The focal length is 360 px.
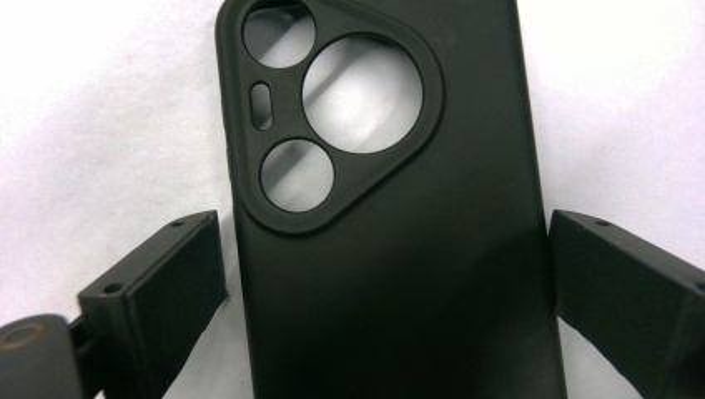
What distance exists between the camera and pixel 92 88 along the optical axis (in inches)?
3.88

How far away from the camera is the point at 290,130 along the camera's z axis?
0.296 ft

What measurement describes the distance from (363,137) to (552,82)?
54 mm

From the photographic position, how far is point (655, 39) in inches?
3.82

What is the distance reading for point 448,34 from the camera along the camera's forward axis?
88mm

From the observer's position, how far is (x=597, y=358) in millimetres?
89

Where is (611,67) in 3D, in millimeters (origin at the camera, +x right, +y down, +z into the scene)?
(70, -36, 97)

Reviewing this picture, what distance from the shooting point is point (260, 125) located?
0.308 ft

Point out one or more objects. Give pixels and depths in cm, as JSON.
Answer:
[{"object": "black phone case", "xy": [391, 250], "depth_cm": 8.1}]

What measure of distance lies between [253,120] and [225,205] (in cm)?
2.4

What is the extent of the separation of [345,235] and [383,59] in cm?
5.0

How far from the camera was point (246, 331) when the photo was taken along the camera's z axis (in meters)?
0.083

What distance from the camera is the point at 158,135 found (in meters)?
0.098

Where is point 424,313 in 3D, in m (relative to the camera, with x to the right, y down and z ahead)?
(0.016, 0.026, 0.082)

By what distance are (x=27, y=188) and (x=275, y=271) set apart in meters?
0.075
